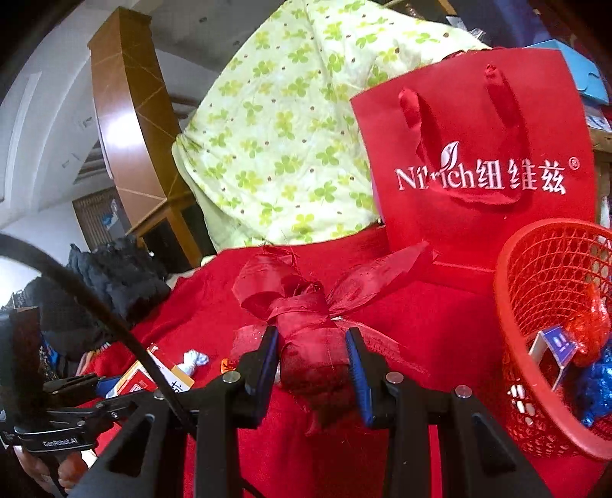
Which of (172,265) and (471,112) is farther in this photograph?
(172,265)

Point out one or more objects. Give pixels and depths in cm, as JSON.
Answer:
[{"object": "red ribbon", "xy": [306, 306], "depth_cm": 11.8}, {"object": "red basket", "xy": [508, 306], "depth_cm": 10.6}]

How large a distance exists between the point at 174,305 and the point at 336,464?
769 millimetres

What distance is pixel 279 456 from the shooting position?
7.94 inches

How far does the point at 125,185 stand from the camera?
3.205 ft

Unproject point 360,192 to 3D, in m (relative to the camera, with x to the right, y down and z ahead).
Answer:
(0.201, -0.311, 0.895)

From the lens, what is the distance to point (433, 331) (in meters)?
0.28

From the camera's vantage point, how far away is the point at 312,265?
0.65m

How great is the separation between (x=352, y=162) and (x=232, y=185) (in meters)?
0.57

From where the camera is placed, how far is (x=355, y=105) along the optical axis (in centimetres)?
31.1

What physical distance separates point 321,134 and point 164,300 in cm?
96.3

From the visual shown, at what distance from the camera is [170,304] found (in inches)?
29.29

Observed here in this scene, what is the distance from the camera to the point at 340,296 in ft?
0.44

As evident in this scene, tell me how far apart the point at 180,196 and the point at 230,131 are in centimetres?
42.1

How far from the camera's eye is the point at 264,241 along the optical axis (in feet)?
3.34

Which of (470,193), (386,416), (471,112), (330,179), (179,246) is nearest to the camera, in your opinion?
(386,416)

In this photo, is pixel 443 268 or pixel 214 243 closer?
pixel 443 268

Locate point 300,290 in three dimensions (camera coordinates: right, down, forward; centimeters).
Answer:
(-0.5, 1.1, 13.0)
